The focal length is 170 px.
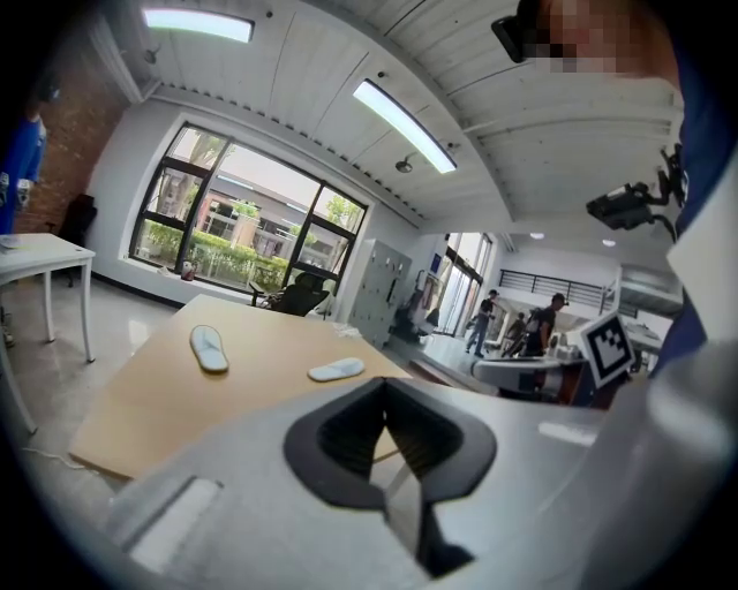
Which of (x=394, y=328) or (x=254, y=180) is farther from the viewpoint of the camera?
(x=394, y=328)

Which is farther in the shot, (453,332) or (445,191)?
(453,332)

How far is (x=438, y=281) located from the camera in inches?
150.17

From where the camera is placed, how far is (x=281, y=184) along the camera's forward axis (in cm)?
230.2

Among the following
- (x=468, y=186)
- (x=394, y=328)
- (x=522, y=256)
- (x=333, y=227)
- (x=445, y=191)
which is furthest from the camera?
(x=522, y=256)

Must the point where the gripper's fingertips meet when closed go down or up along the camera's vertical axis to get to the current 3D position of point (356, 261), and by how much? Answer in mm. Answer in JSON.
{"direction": "up", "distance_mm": 555}

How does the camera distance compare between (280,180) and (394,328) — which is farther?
(394,328)

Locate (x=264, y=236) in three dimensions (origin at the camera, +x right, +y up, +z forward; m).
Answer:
(-1.756, 0.851, 2.374)

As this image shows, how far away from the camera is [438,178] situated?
6.873 feet

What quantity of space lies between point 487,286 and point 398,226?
341.1 cm

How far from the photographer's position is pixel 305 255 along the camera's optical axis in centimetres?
275.6

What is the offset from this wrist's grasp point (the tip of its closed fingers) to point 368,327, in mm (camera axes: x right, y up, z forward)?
(-139, -569, 2725)

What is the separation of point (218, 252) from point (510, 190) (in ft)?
13.620

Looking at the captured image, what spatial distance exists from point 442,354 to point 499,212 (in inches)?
107.42

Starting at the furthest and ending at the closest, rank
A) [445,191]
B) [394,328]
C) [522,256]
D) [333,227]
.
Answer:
[522,256], [394,328], [333,227], [445,191]

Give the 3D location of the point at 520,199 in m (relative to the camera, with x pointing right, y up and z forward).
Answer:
(1.928, 1.217, 1.743)

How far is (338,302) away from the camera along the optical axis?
2.971m

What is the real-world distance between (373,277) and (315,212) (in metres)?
1.481

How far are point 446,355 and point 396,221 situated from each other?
2.851 meters

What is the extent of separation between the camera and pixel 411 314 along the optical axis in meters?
3.518

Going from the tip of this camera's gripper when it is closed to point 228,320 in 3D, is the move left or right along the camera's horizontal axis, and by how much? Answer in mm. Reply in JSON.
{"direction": "left", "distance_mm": 664}

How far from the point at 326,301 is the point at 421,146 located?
248.4 cm

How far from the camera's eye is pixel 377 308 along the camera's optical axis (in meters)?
2.860

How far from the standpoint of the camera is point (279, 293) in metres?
1.745

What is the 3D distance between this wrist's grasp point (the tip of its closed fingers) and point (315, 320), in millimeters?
1118

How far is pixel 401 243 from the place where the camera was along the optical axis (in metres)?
3.429

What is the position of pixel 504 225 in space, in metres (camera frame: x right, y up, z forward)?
(1.917, 0.982, 2.144)
